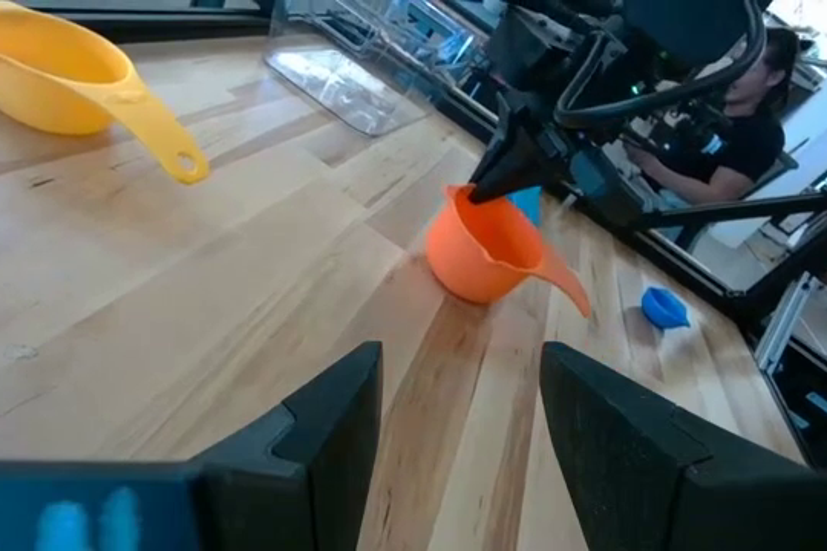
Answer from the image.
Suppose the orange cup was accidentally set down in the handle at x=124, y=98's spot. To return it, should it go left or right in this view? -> right
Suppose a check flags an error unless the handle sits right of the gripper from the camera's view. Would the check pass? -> no
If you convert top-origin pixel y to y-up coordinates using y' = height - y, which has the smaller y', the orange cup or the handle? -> the orange cup
